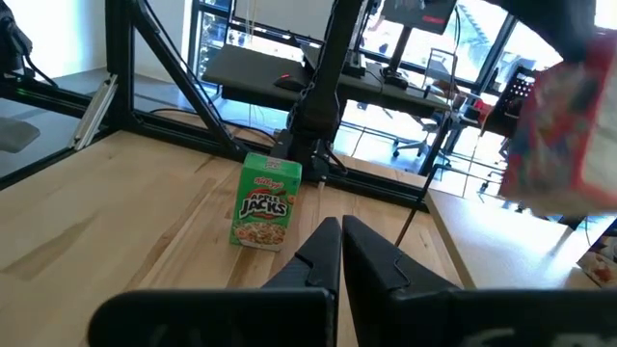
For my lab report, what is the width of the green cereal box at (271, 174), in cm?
7.0
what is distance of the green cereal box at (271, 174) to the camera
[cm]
38.1
